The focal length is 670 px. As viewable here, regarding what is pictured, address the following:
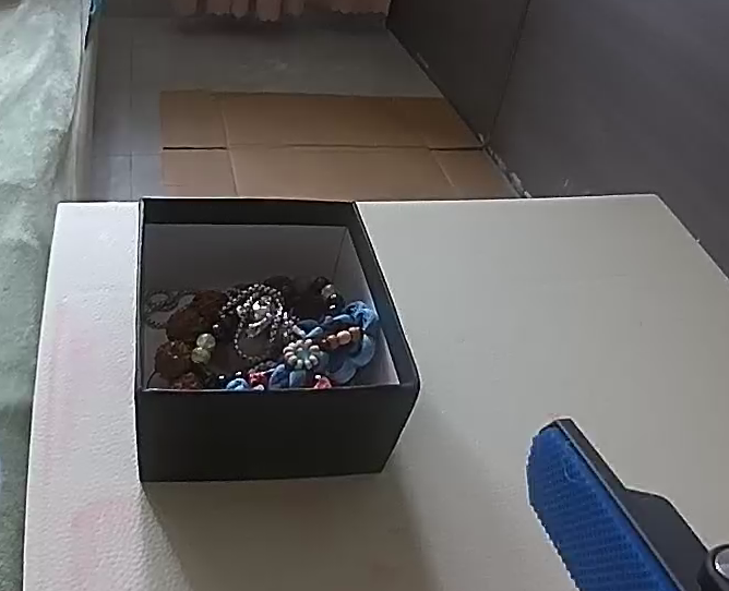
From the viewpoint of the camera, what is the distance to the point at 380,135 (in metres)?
1.387

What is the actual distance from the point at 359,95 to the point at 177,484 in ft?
4.499

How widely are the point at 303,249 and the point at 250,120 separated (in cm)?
109.0

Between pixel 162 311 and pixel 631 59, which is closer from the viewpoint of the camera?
pixel 162 311

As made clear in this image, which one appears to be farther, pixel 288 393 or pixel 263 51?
pixel 263 51

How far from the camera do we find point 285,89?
1466 mm

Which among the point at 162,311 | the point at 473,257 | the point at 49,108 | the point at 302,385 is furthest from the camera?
the point at 49,108

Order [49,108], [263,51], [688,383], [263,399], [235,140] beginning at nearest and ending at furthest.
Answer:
[263,399] < [688,383] < [49,108] < [235,140] < [263,51]

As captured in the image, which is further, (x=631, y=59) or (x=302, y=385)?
(x=631, y=59)

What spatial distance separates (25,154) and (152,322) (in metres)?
0.200

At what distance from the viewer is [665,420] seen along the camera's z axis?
333 mm

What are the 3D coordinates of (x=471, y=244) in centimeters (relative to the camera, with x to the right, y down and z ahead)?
(6.7, -3.1, 41.5)

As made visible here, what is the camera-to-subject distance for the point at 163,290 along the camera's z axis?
31.8 centimetres

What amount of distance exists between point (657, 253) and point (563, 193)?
29.96 inches

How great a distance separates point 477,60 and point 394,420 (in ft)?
4.316

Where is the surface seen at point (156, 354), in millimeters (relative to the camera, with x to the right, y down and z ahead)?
(-87, 26, 273)

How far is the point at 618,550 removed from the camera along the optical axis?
3.37 inches

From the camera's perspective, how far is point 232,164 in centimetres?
121.7

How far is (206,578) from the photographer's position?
22.9 cm

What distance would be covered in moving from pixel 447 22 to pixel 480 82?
213 millimetres

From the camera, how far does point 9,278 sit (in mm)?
320

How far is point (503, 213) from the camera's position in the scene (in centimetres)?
44.9

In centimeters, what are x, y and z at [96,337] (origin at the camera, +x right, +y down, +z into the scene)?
(-12.6, 2.1, 30.0)
